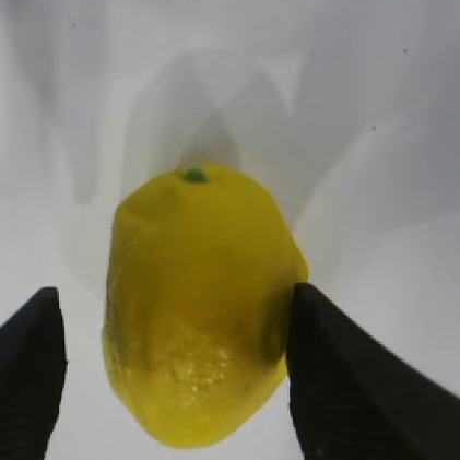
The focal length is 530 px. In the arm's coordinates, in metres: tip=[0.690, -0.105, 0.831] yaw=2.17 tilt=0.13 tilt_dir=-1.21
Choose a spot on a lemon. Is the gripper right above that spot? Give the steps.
Lemon: pixel (197, 308)
Going straight down, the gripper lands at: (172, 323)
Error right in the picture ≈ 0.006 m
Error up in the picture ≈ 0.008 m
Picture right, in the arm's axes = (cos(yaw), sin(yaw)) = (cos(2.17), sin(2.17)) = (-0.564, 0.826)
Picture up, in the arm's axes = (-sin(yaw), cos(yaw)) = (-0.826, -0.564)
Move = error right · picture right + error up · picture up = 0.006 · (-0.564, 0.826) + 0.008 · (-0.826, -0.564) = (-0.010, 0.000) m
New position = tip + move = (0.690, -0.105) + (-0.010, 0.000) = (0.680, -0.105) m
Length of the move = √((-0.010)² + 0.000²) = 0.010 m
Lined up (within 0.02 m)? 0.010 < 0.02, so yes
